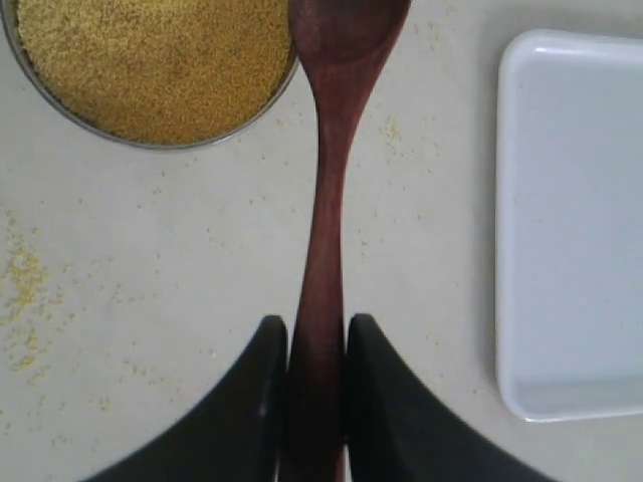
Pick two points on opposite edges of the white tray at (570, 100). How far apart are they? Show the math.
Physical size ≈ 26.7 cm
Edge pixels: (569, 33), (569, 418)
Apparent size = 418 - 33 = 385 px
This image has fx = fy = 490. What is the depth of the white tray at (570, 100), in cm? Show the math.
Distance = focal length × physical size / apparent size = 490 × 26.7 / 385 = 34.0 cm
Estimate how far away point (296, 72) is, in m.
0.31
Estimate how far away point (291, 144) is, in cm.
31.3
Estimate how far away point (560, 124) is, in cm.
35.2
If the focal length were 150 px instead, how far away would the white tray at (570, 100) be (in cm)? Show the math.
Distance = focal length × physical size / apparent size = 150 × 26.7 / 385 = 10.4 cm
